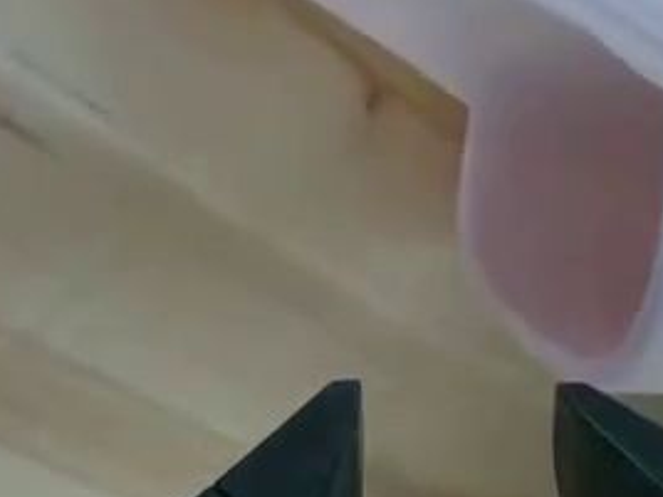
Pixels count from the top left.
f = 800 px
The spot at pixel [399, 297] lies at roughly 189 mm from the camera.
Relative to the spot at pixel [253, 490], the spot at pixel [317, 283] is further back by 112 mm.
As the crow flies, the spot at pixel [273, 488] to the spot at pixel [253, 490] is 2 mm.
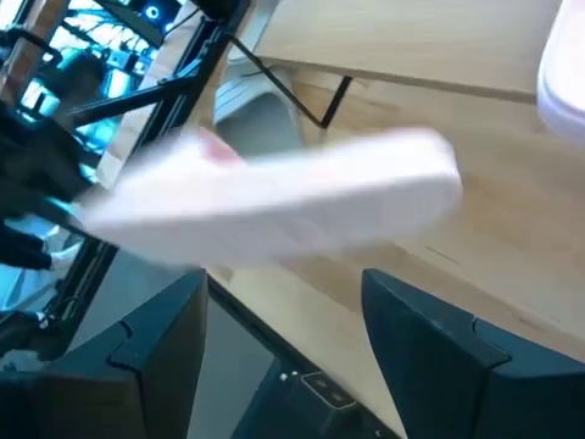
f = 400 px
The spot at pixel [178, 74] lies at roughly 596 mm from the camera.
Relative to the spot at pixel [492, 168], the spot at pixel [62, 285] is further back by 281 mm.
As the crow flies, the spot at pixel [261, 287] to the spot at pixel [62, 285] is 401 mm.
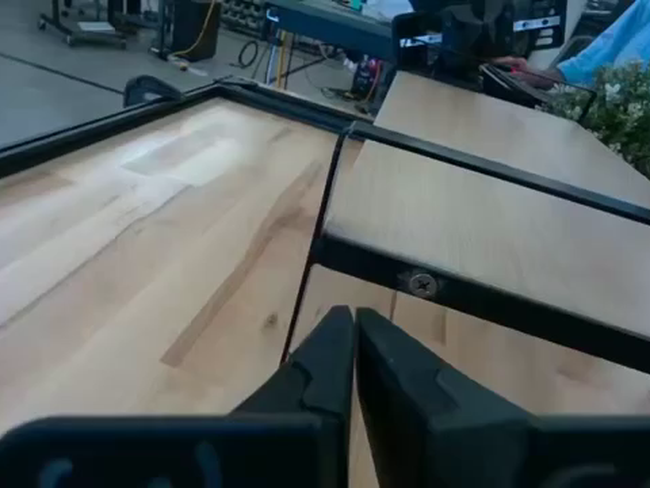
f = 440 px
The spot at pixel [408, 372] lies at roughly 71 mm from the camera.
As the crow flies, the spot at pixel [161, 288] to the spot at pixel [360, 438] is 155 mm.
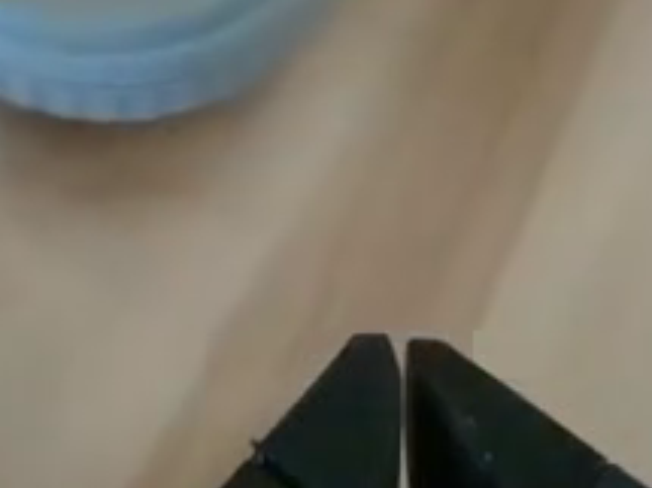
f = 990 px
The spot at pixel [310, 37] lies at roughly 165 mm from the camera.
As the crow flies, the spot at pixel [386, 353] to the spot at pixel [25, 434] is 59 mm.
